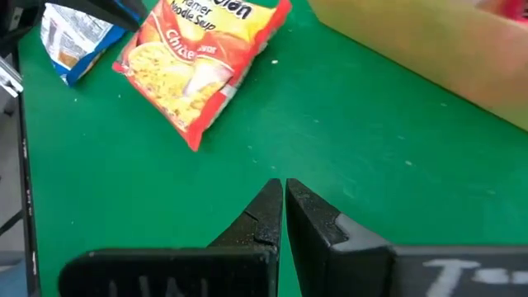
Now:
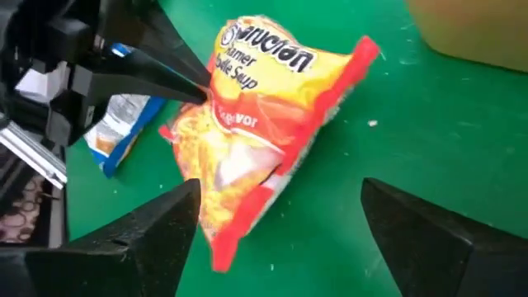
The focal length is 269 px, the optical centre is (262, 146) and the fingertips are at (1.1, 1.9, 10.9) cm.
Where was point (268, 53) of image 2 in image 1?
[220, 5]
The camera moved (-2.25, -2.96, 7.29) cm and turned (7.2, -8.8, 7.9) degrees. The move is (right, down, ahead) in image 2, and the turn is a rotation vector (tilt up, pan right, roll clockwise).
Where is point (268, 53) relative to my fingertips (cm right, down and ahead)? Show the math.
Match in image 1: (220, 5)
Lens distortion: too large to triangulate
Depth ~ 14.6 cm
Right of the camera = (x - centre x) * depth / focal length = (268 - 262) * 14.6 / 269 = 0.3 cm
Down from the camera = (y - centre y) * depth / focal length = (53 - 146) * 14.6 / 269 = -5.0 cm
Offset = (right, down, depth) - fingertips = (0.3, -5.0, 14.6) - (1.1, 1.9, 10.9) = (-0.8, -6.9, 3.7) cm
Is that point where the fingertips would close? no
